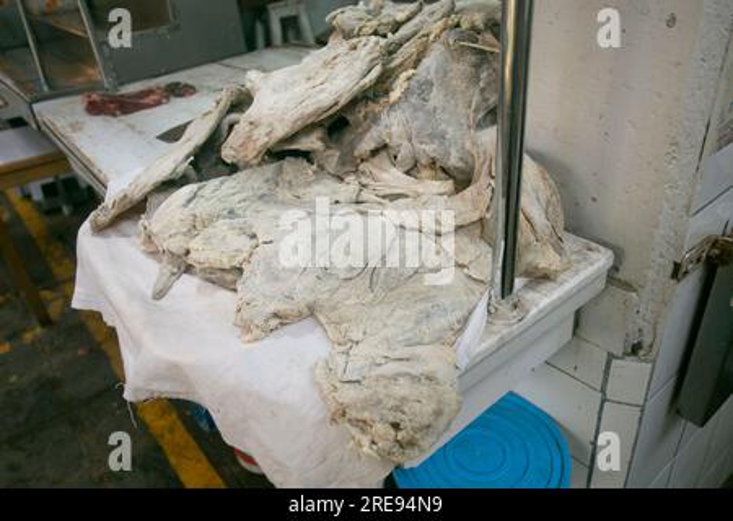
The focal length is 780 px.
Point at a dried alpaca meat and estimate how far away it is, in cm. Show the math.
Location: (342, 300)
Endpoints: (189, 186), (456, 394)
Size in pixels = √((456 - 189)² + (394 - 186)²) = 338 px
Physical size ≈ 48.2 cm
Distance from the camera = focal length · physical size / size in pixels = 780 · 48.2 / 338 = 111.2 cm
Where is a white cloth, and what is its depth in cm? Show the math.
Location: (223, 365)
Endpoints: (77, 248), (383, 476)
Size in pixels = √((383 - 77)² + (476 - 248)²) = 382 px
Physical size ≈ 53.2 cm
Distance from the camera = focal length · physical size / size in pixels = 780 · 53.2 / 382 = 108.6 cm
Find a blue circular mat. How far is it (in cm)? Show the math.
Location: (497, 453)
Endpoints: (393, 474), (564, 438)
Size in pixels = √((564 - 393)² + (474 - 438)²) = 175 px
Physical size ≈ 30.8 cm
Distance from the camera = focal length · physical size / size in pixels = 780 · 30.8 / 175 = 137.3 cm
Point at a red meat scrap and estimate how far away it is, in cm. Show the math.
Location: (136, 100)
Endpoints: (85, 108), (194, 88)
Size in pixels = √((194 - 85)² + (108 - 88)²) = 111 px
Physical size ≈ 30.7 cm
Distance from the camera = focal length · physical size / size in pixels = 780 · 30.7 / 111 = 215.7 cm
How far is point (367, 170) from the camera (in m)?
1.306
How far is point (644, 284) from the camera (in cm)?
124.7
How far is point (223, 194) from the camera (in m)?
1.275
